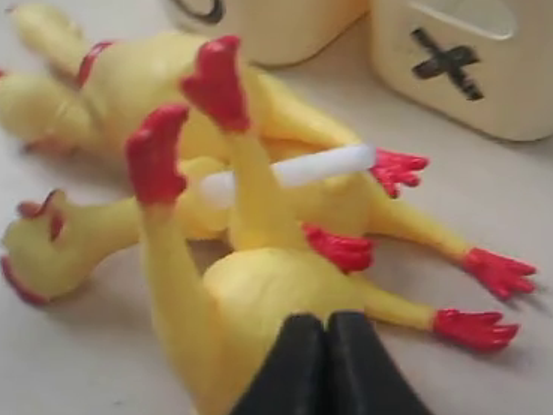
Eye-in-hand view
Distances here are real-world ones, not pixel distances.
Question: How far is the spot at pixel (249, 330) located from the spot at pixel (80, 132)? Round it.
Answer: Roughly 24cm.

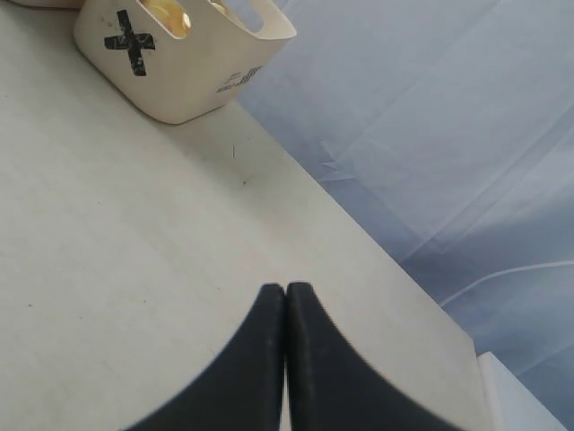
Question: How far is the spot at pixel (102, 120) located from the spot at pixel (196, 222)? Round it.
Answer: Roughly 13cm.

